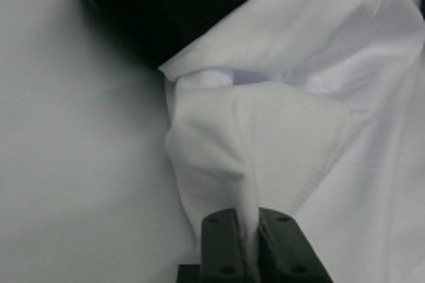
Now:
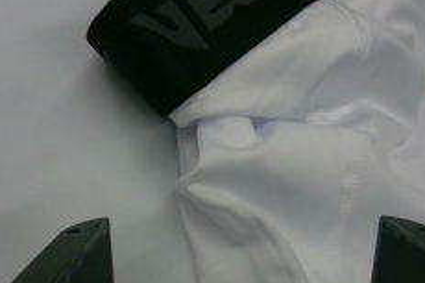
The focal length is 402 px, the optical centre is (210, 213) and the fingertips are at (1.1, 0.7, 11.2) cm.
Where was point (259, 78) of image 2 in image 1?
[266, 27]
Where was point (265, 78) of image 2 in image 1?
[272, 28]
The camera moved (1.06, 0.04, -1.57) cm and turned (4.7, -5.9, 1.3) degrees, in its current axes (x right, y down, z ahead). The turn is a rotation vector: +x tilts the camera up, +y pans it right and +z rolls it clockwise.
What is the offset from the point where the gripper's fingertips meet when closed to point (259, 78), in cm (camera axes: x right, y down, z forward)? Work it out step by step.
Match in image 1: (266, 27)
Lens distortion: small
Corrected for the turn = (266, 27) rotated by (-4.7, 5.9, -1.3) degrees = (302, 61)
Parallax in x = 302 - 259 = 43 px
Pixels from centre = 302 - 210 = 92 px
Depth = (focal length * move right - pixels from centre * move ahead) / parallax = (402 * 1.06 - 92 * (-1.57)) / 43 = (426.12 - (-144.44)) / 43 = 570.56 / 43 = 13.3 cm
Right of the camera = (x - centre x) * depth / focal length = (259 - 210) * 13.3 / 402 = 1.6 cm
Down from the camera = (y - centre y) * depth / focal length = (78 - 213) * 13.3 / 402 = -4.5 cm
Offset = (right, down, depth) - fingertips = (1.6, -4.5, 13.3) - (1.1, 0.7, 11.2) = (0.5, -5.2, 2.1) cm
If I closed now, would that point be between the fingertips? no
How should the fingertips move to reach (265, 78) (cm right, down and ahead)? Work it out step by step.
Match in image 1: (272, 28)
Lens distortion: small
Corrected for the turn = (272, 28) rotated by (-4.7, 5.9, -1.3) degrees = (309, 62)
Parallax in x = 309 - 265 = 44 px
Pixels from centre = 309 - 210 = 99 px
Depth = (focal length * move right - pixels from centre * move ahead) / parallax = (402 * 1.06 - 99 * (-1.57)) / 44 = (426.12 - (-155.43)) / 44 = 581.55 / 44 = 13.2 cm
Right of the camera = (x - centre x) * depth / focal length = (265 - 210) * 13.2 / 402 = 1.8 cm
Down from the camera = (y - centre y) * depth / focal length = (78 - 213) * 13.2 / 402 = -4.4 cm
Offset = (right, down, depth) - fingertips = (1.8, -4.4, 13.2) - (1.1, 0.7, 11.2) = (0.7, -5.1, 2.0) cm
If I closed now, would that point be between the fingertips? no
